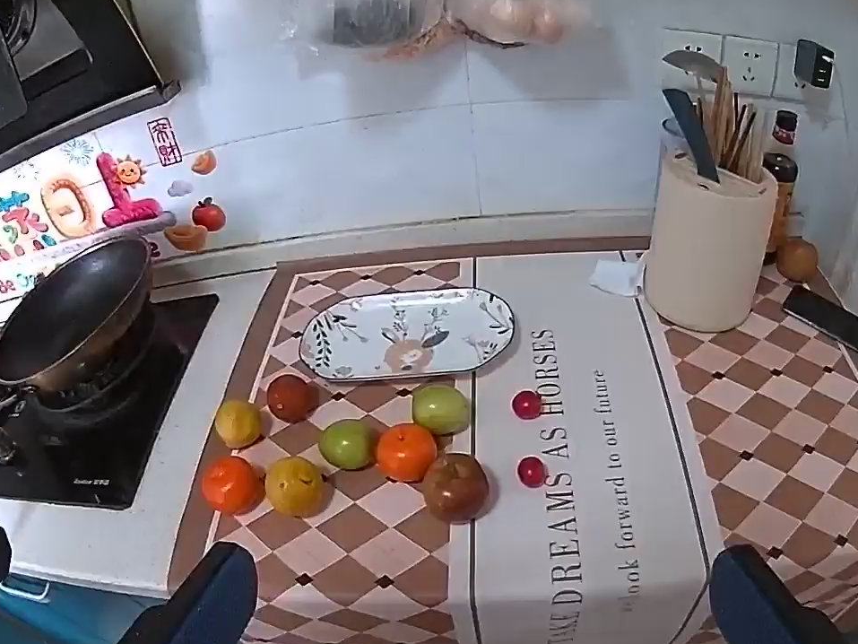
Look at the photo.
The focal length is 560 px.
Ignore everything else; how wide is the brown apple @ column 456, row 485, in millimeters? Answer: Something like 63 mm.
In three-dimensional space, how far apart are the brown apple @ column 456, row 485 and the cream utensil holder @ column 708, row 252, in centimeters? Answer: Roughly 40.1 cm.
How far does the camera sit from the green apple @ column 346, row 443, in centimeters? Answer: The green apple @ column 346, row 443 sits about 57.3 cm away.
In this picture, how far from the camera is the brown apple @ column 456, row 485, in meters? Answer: That's 0.516 m.
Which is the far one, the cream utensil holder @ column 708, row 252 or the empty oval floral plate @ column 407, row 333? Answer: The empty oval floral plate sits farther back.
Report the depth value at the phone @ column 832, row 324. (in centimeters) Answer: It's roughly 68.0 cm from the lens.
